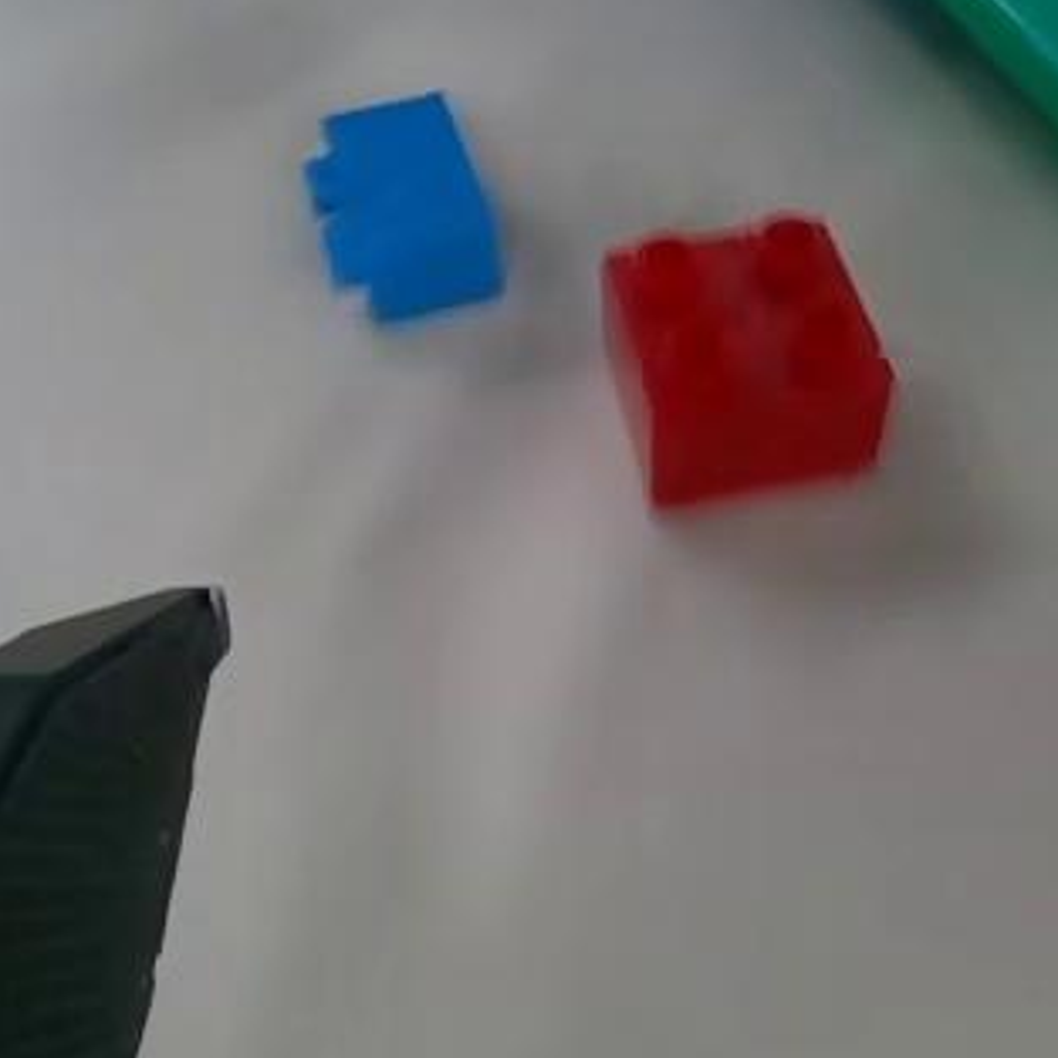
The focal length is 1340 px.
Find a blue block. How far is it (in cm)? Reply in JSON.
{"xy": [397, 197], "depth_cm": 19.5}
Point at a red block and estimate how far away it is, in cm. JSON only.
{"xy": [752, 366], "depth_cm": 16.6}
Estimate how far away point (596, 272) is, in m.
0.207
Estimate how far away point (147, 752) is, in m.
0.086
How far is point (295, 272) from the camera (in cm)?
21.1
